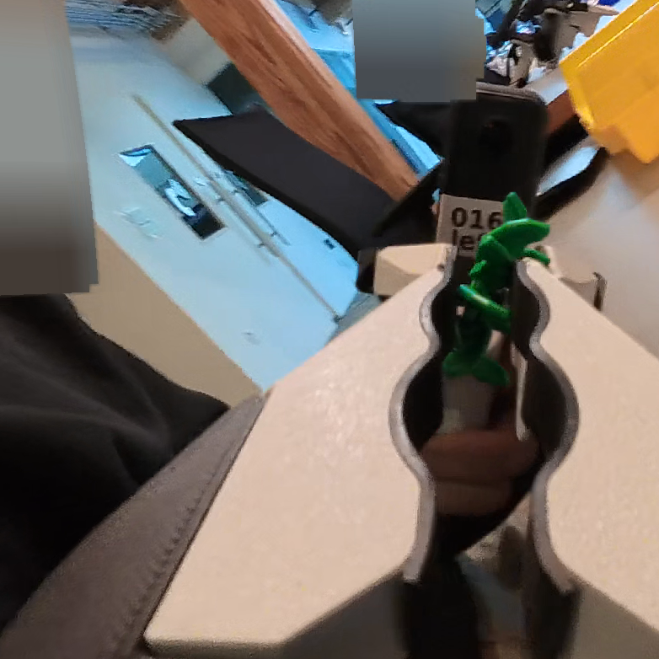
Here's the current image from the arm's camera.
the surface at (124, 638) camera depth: 2.8 inches.
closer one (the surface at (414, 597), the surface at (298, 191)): The surface at (414, 597).
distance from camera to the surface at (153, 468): 12.9 inches.
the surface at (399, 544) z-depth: 2.9 inches.
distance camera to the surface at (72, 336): 14.2 inches.
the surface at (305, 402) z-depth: 3.8 inches.
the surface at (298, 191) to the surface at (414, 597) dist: 51.2 inches.
